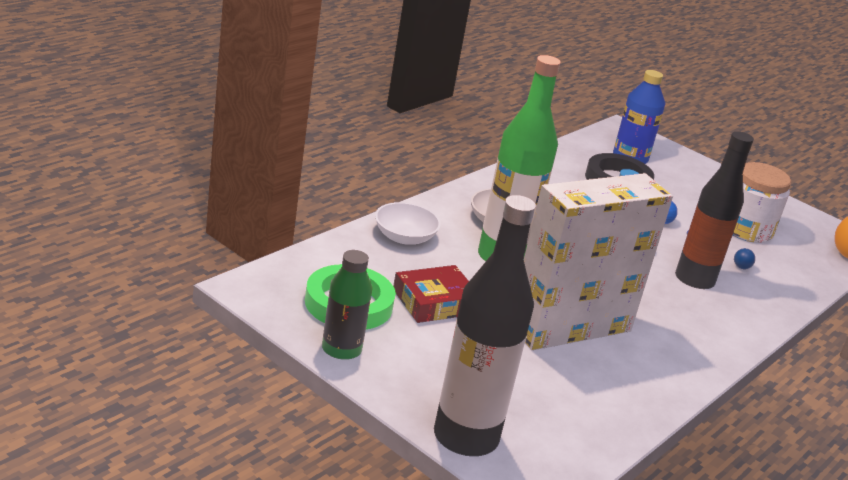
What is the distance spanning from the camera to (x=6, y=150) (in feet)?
10.39

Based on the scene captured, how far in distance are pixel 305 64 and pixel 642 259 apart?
1348 mm

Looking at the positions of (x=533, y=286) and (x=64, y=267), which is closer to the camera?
(x=533, y=286)

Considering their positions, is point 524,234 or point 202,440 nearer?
point 524,234

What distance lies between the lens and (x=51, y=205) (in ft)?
9.72

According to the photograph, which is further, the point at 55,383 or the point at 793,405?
the point at 793,405

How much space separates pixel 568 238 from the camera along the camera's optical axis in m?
1.37

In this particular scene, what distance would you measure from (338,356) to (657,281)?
1.718 ft

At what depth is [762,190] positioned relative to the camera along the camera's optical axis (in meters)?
1.75

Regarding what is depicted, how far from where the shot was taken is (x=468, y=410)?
48.35 inches

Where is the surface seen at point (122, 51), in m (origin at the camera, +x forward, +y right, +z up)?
(3.857, -1.015, 0.634)

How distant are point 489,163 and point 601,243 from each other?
7.187ft

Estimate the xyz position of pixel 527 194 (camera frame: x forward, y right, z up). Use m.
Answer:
(1.548, 0.140, 0.061)

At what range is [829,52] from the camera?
5.06m

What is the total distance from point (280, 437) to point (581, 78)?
238.4cm

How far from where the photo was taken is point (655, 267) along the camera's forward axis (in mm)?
1679

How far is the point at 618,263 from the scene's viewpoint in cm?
143.6
